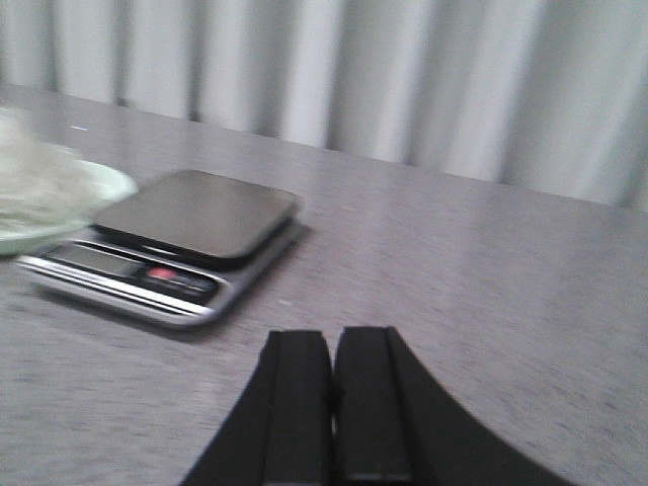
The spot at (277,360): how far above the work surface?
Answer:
Its height is 15.1 centimetres.
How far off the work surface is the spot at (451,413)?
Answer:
It's 15.9 centimetres up.
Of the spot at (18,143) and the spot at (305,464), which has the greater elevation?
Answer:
The spot at (305,464) is higher.
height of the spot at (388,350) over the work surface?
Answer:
Its height is 15.3 centimetres.
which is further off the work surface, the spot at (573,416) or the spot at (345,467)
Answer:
It's the spot at (345,467).
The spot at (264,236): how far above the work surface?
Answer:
Its height is 3.5 centimetres.
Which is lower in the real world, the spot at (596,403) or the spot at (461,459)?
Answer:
The spot at (596,403) is lower.
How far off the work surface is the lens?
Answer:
It's 21.6 centimetres up.
